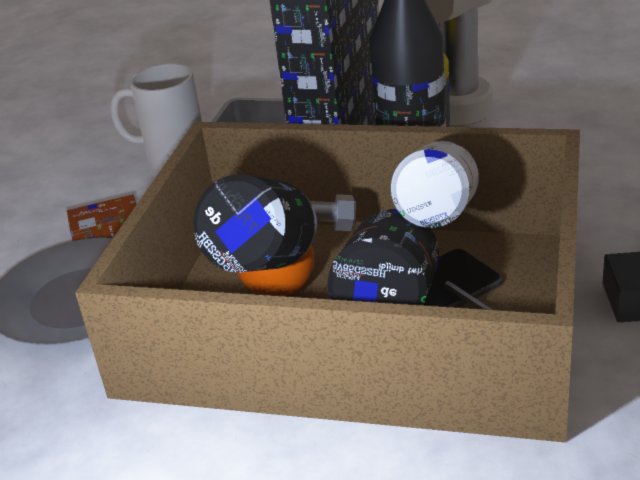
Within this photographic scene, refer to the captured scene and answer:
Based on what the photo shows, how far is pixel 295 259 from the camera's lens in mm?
881

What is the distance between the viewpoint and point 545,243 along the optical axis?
1.001 metres

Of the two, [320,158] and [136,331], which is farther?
[320,158]

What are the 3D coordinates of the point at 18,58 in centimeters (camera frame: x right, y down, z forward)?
(-48.2, -29.0, 156.3)

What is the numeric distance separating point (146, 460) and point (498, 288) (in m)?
0.371

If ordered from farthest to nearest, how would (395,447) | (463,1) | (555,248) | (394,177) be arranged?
1. (463,1)
2. (555,248)
3. (394,177)
4. (395,447)

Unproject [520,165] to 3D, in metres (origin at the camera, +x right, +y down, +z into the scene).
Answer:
(0.199, -0.074, 0.974)

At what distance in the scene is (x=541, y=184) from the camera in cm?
98.0

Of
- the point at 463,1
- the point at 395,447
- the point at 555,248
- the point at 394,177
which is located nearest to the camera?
the point at 395,447

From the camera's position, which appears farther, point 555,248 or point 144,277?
point 555,248

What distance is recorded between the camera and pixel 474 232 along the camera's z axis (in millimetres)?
1030

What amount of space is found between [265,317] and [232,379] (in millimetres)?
81

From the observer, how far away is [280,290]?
93.8cm

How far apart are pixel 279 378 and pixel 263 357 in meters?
0.025

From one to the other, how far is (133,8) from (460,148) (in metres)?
0.951

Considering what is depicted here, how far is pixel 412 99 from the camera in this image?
3.311ft

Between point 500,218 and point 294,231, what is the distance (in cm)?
27.8

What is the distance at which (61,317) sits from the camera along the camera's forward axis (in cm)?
97.9

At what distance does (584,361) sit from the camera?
856 millimetres

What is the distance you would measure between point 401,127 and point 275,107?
291 mm

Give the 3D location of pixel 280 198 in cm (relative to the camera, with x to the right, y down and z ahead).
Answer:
(-3.3, -3.4, 81.1)

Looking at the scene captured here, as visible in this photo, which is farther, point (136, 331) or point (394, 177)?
point (394, 177)

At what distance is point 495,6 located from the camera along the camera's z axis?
154.0 centimetres
